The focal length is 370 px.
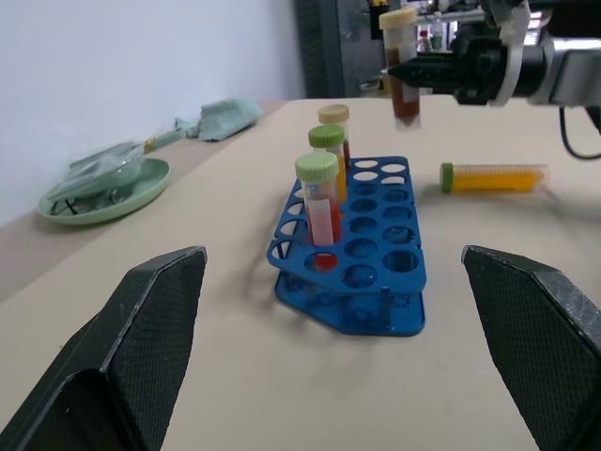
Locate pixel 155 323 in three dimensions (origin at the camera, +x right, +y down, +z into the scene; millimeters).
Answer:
(-27, 18, 71)

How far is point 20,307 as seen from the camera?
37.8 centimetres

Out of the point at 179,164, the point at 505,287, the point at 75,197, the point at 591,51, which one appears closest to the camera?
the point at 505,287

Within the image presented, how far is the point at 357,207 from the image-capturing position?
37.6 cm

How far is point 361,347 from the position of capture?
0.897 ft

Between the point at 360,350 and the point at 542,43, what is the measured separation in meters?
0.319

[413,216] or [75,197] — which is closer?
[413,216]

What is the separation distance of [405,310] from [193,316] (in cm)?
23.0

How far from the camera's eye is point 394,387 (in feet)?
0.791

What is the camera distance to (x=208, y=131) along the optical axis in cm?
75.5

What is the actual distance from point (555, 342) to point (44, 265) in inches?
20.42

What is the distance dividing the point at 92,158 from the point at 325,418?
0.569m

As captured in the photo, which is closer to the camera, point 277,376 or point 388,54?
point 277,376

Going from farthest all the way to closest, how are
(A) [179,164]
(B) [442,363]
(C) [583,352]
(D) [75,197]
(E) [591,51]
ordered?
(A) [179,164] > (D) [75,197] > (E) [591,51] > (B) [442,363] > (C) [583,352]

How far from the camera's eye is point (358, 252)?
1.026 feet

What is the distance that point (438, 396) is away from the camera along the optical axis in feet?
0.757

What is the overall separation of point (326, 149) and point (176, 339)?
0.286m

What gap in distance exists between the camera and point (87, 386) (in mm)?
56

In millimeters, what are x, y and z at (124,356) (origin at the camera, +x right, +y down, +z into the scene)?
(-29, 21, 60)

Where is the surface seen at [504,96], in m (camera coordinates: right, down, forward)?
(0.188, -0.122, 0.332)

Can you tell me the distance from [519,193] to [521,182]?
0.041 feet

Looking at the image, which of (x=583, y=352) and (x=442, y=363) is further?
(x=442, y=363)

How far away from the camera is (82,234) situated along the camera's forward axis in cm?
49.7
